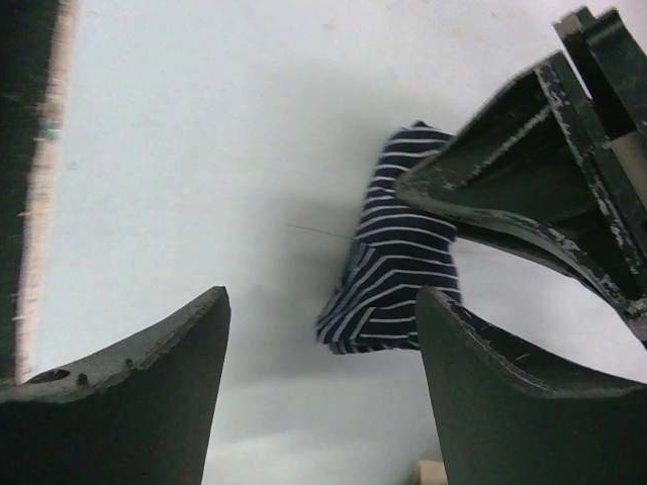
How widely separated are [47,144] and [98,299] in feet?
0.184

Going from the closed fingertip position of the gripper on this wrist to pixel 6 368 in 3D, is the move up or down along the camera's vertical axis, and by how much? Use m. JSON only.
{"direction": "down", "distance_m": 0.025}

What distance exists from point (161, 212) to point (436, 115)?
15.9 cm

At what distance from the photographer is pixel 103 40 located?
14.9cm

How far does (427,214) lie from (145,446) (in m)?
0.147

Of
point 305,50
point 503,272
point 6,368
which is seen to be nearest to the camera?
point 6,368

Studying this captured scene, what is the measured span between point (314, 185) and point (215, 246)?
55 millimetres

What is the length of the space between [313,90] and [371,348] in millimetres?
117

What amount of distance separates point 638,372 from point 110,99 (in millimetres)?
544

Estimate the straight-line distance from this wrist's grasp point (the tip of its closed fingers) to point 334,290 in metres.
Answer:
0.066

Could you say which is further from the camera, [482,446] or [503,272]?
[503,272]

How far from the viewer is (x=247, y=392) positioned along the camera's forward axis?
196mm

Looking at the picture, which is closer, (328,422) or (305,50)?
(305,50)

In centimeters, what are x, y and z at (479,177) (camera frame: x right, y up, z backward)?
(6.0, 2.5, -16.6)

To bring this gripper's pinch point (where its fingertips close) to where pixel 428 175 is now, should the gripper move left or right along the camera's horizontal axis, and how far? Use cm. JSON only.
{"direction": "right", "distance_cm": 4.5}

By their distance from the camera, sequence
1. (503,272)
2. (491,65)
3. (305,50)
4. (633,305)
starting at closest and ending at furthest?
(633,305) < (305,50) < (491,65) < (503,272)

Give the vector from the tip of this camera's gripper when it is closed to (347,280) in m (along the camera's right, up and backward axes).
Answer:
(0.011, 0.000, -0.055)

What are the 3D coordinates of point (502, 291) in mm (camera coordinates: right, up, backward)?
(124, -34, -299)

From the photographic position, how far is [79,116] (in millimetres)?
148

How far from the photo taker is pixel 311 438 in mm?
220

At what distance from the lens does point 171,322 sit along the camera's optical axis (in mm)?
107

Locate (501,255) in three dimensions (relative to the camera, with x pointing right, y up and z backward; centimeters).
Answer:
(12.1, -0.9, -29.4)

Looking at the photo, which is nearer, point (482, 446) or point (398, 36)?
point (482, 446)

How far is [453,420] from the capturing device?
0.350 ft

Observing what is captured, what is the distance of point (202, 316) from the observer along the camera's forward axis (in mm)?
113

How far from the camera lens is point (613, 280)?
0.111 metres

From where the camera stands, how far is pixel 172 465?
0.092m
